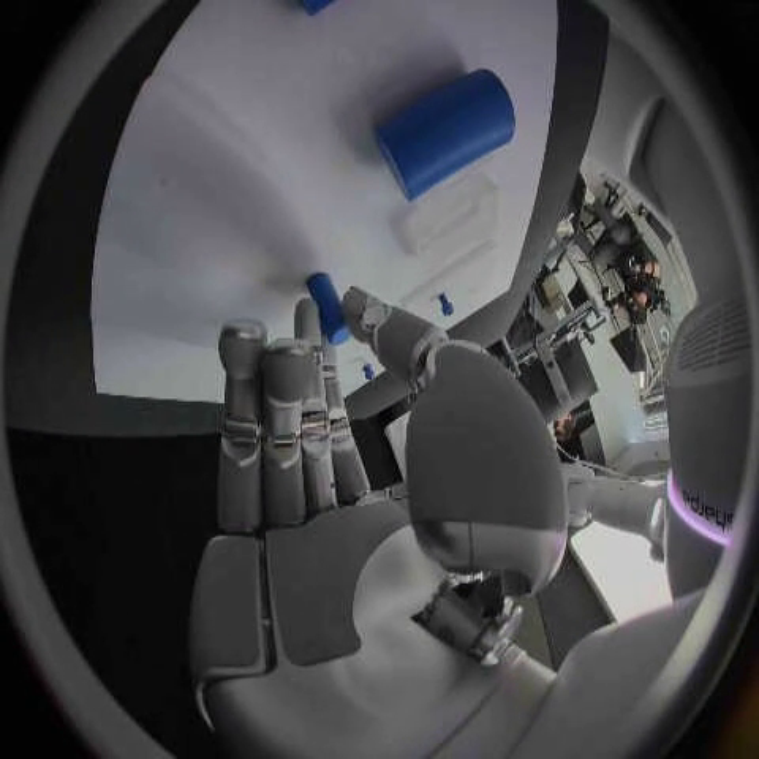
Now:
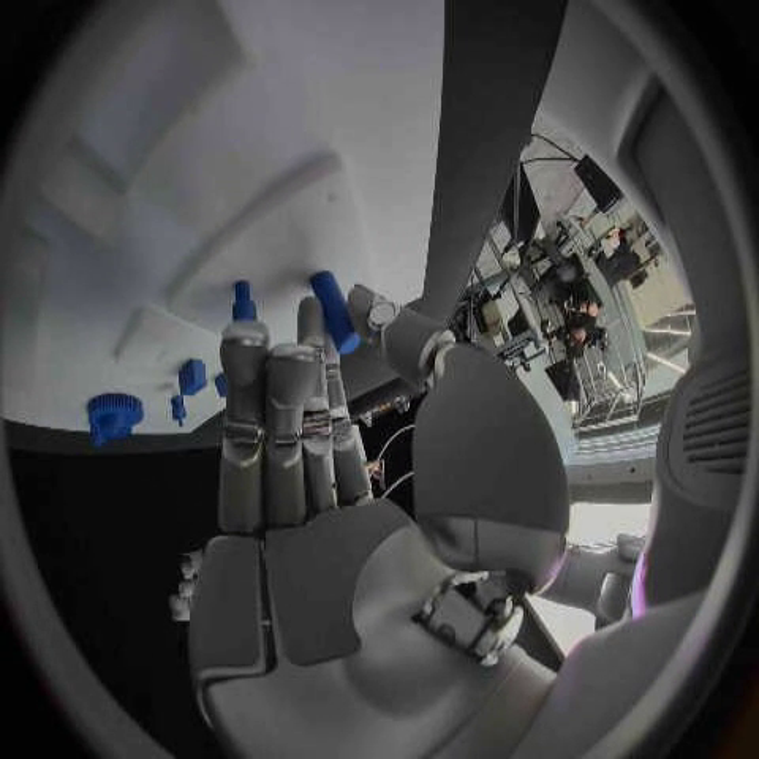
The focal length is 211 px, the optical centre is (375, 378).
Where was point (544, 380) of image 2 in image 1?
[608, 351]
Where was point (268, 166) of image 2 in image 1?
[470, 246]
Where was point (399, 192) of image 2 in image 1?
[509, 245]
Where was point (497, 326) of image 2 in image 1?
[558, 299]
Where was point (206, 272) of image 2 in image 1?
[431, 288]
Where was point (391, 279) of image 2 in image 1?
[496, 283]
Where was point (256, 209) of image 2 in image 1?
[461, 262]
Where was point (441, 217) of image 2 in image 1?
[524, 247]
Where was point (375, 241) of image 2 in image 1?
[495, 267]
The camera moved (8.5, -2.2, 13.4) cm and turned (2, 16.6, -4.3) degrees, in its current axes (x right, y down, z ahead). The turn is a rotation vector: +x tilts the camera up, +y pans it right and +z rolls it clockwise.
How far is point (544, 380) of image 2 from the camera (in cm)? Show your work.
In image 1: (608, 351)
Lens distortion: too large to triangulate
Depth by eye ≈ 236.2 cm
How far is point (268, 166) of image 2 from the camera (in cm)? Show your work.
In image 1: (470, 246)
Lens distortion: too large to triangulate
Depth by eye ≈ 6.0 cm
